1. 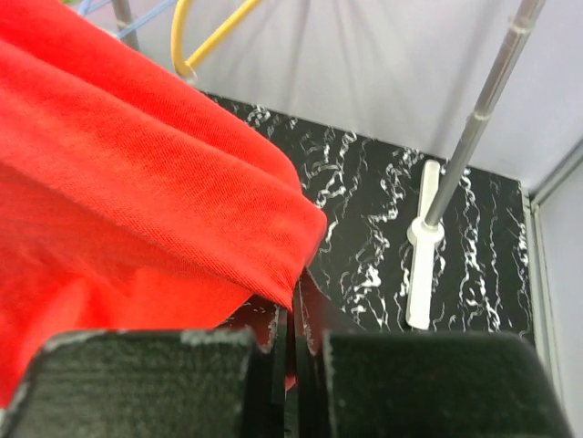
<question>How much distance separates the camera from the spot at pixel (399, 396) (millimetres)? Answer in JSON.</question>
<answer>{"answer_mm": 31}</answer>
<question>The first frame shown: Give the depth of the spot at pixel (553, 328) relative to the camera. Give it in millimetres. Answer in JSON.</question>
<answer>{"answer_mm": 542}</answer>
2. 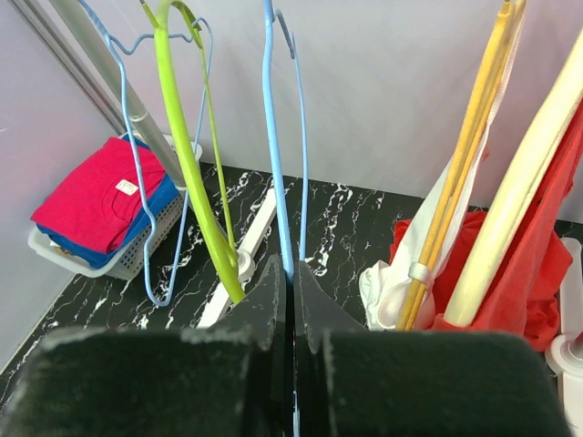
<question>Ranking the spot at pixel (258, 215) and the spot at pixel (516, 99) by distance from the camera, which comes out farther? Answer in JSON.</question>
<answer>{"answer": "spot at pixel (258, 215)"}</answer>
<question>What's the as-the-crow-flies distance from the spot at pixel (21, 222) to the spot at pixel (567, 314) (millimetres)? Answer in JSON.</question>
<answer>{"answer_mm": 990}</answer>
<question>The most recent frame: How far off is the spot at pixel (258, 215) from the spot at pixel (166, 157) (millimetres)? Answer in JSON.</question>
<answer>{"answer_mm": 318}</answer>
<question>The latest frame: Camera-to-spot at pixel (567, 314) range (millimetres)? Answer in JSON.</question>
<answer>{"answer_mm": 508}</answer>
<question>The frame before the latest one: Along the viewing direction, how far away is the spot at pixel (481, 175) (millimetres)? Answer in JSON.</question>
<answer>{"answer_mm": 762}</answer>
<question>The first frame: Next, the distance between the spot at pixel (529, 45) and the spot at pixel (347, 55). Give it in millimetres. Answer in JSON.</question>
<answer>{"answer_mm": 305}</answer>
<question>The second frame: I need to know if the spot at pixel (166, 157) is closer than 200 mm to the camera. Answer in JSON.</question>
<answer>{"answer": false}</answer>
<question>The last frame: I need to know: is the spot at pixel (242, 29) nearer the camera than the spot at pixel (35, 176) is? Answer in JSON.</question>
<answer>{"answer": true}</answer>
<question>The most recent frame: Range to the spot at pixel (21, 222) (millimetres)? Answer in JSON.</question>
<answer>{"answer_mm": 725}</answer>
